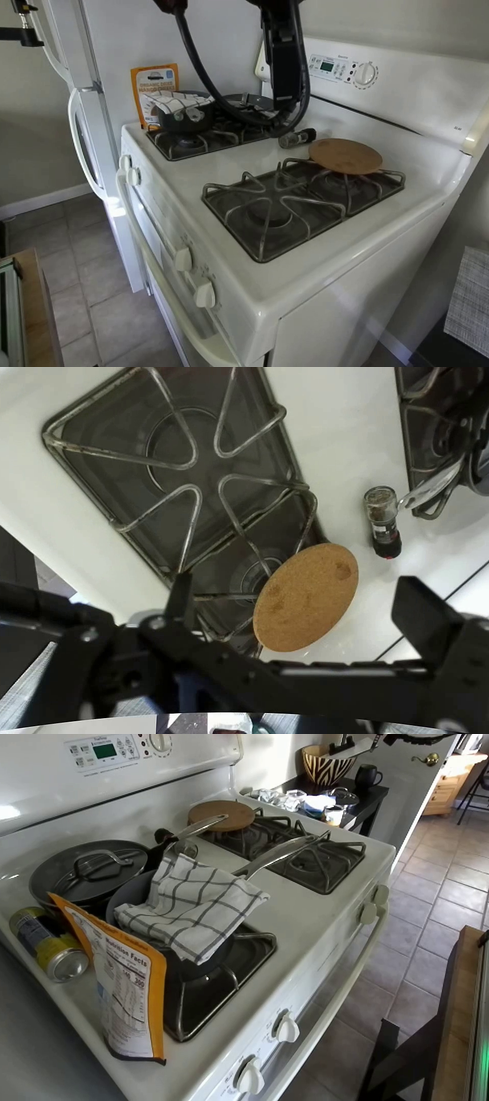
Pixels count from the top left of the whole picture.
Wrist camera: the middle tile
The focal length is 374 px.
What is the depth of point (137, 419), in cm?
36.9
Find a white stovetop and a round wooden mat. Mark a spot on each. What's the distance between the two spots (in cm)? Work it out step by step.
White stovetop: pixel (354, 428), depth ~ 48.3 cm
Round wooden mat: pixel (305, 599), depth ~ 52.3 cm
Offset in the image plane ~ 23.3 cm
Depth offset = 52.3 - 48.3 = 4.0 cm
Straight-line distance = sqrt(offset in the image plane**2 + depth offset**2) = sqrt(23.3**2 + 4.0**2) = 23.6 cm
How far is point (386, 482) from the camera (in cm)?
55.5
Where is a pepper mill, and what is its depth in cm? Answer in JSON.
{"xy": [383, 520], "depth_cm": 54.1}
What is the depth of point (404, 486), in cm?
58.0
